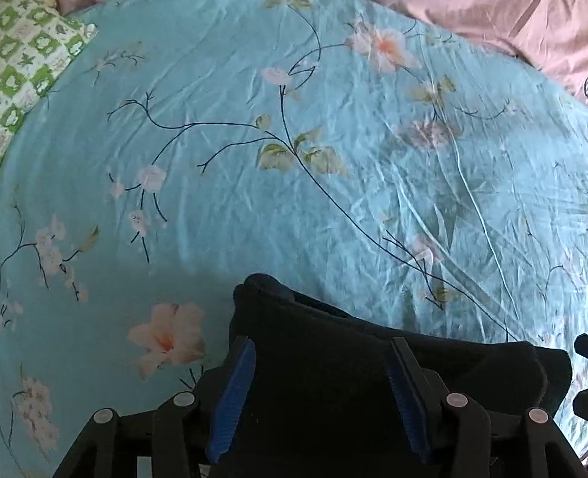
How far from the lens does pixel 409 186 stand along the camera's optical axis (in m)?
0.262

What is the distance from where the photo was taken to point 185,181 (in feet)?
0.773

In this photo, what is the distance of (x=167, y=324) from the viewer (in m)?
0.197

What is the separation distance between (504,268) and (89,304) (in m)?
0.378

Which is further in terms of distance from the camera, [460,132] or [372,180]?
[460,132]

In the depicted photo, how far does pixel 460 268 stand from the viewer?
0.234 metres

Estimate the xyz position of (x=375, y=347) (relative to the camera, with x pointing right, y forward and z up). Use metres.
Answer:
(0.044, 0.146, -0.058)

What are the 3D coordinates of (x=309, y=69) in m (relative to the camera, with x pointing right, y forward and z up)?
(0.013, 0.295, 0.196)

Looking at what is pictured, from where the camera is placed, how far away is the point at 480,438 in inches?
1.93

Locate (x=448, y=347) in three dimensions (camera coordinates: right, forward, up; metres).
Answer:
(0.099, 0.158, -0.068)

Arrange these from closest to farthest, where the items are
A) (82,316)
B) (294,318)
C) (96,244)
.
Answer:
(294,318) → (82,316) → (96,244)

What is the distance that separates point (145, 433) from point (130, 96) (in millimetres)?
319

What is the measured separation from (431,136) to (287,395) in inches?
11.48

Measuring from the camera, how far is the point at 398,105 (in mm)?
297

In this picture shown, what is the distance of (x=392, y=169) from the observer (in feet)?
0.876

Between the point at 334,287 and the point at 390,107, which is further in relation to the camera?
the point at 390,107

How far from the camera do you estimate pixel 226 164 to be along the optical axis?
245 millimetres

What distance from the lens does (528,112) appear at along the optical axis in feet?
1.065

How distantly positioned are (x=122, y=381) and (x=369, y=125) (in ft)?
1.065

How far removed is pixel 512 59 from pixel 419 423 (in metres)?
0.627

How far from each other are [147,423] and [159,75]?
33.2 centimetres

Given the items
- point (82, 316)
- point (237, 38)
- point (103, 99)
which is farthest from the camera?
point (237, 38)
